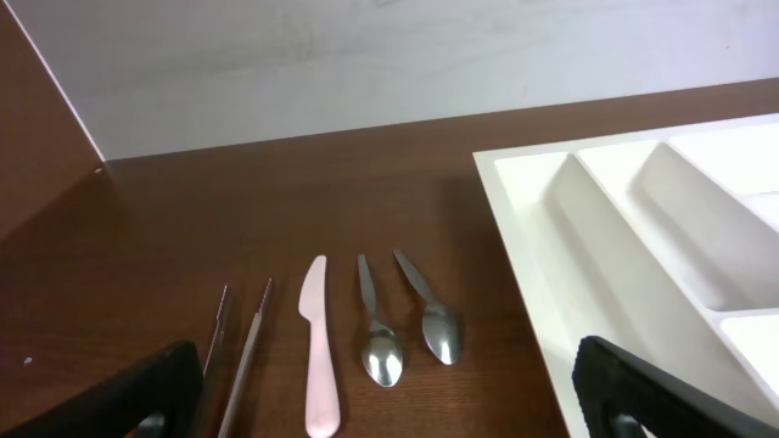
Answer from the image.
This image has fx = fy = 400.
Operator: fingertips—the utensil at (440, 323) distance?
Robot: 19.5 centimeters
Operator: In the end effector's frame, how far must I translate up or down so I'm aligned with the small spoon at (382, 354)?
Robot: Down by 12.8 centimeters
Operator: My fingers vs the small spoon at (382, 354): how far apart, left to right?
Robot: Left by 0.5 centimeters
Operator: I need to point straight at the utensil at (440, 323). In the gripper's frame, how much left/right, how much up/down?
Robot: Right by 3.6 centimeters and down by 11.8 centimeters
